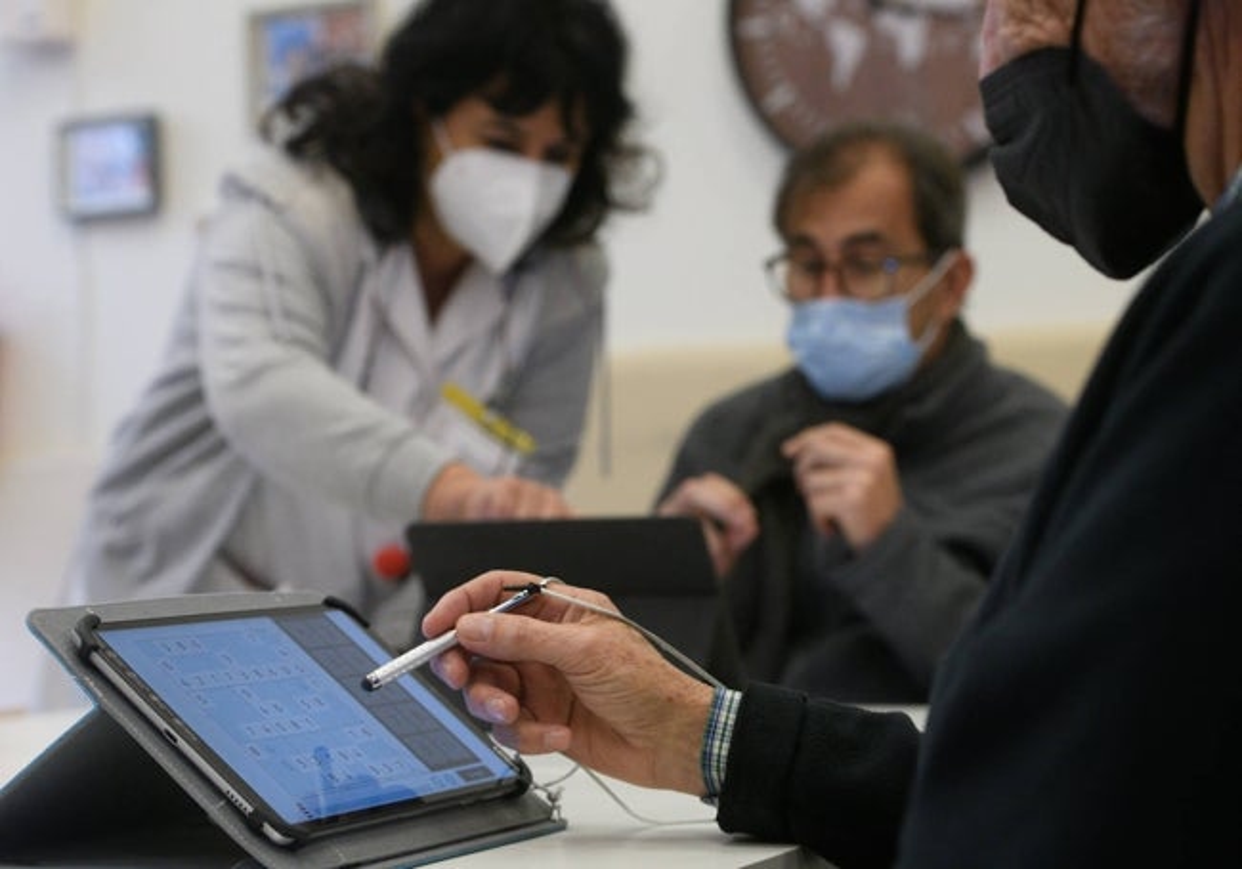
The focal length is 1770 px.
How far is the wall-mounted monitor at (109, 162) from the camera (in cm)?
374.8
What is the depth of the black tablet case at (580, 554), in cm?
146.2
